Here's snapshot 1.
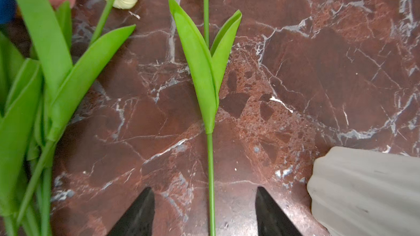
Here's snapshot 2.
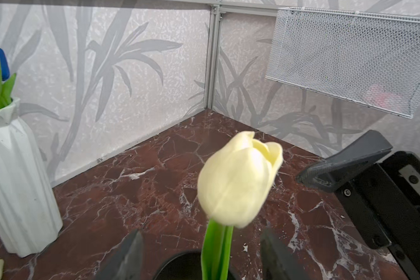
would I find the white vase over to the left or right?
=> Left.
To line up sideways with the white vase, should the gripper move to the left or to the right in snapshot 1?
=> Right.
